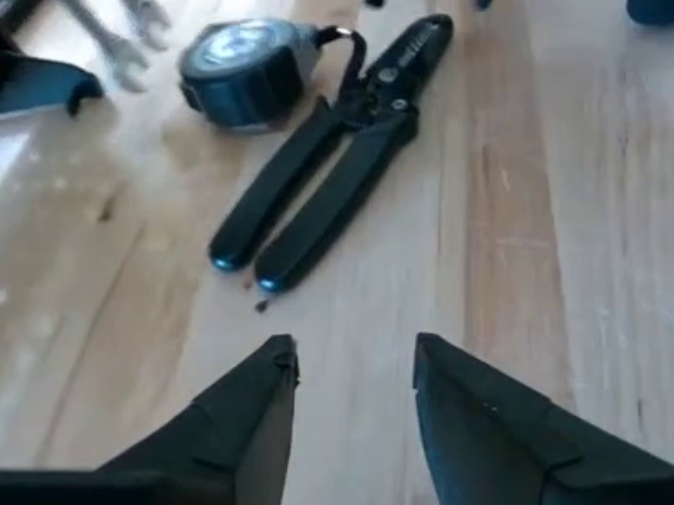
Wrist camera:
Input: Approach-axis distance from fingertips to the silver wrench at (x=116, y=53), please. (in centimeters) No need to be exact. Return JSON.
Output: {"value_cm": 31}
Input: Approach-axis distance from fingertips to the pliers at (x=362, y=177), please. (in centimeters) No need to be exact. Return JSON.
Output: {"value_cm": 11}
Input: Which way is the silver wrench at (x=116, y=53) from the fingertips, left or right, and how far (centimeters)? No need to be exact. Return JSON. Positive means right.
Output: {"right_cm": -15}
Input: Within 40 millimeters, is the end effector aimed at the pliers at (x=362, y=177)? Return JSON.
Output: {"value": true}
